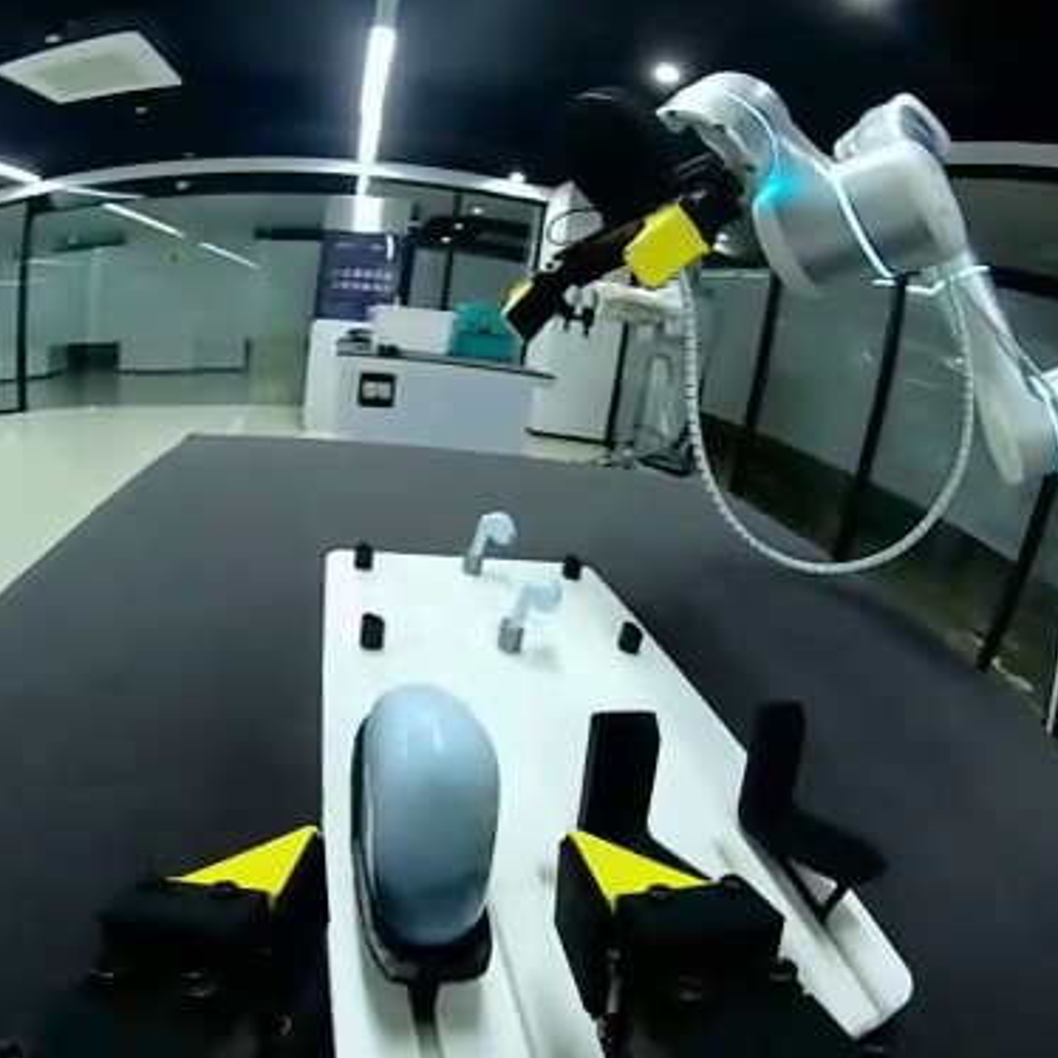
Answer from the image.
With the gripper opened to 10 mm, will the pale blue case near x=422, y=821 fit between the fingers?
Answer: no
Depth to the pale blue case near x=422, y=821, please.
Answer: 97 mm
